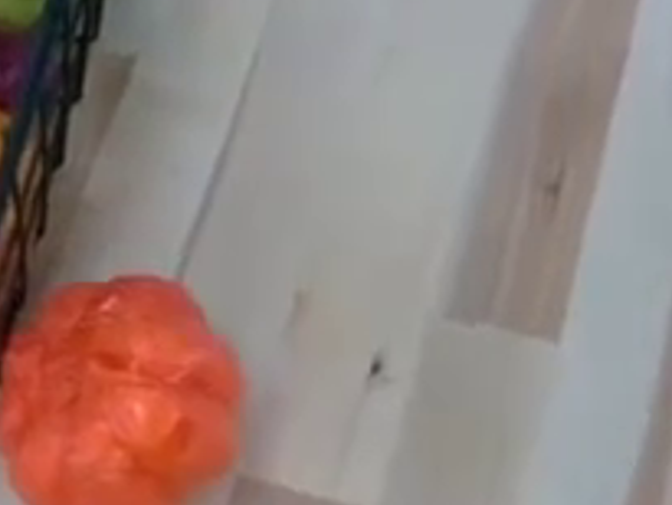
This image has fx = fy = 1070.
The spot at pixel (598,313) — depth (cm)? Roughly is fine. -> Approximately 38 centimeters.
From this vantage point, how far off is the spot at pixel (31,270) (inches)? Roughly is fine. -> Approximately 15 inches.
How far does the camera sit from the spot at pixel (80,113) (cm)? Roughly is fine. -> Approximately 41 centimeters.
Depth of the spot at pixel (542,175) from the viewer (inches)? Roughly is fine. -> Approximately 16 inches.
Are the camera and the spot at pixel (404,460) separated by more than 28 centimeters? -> Yes.
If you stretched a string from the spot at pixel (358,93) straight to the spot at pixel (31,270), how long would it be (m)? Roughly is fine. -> Approximately 0.14 meters.
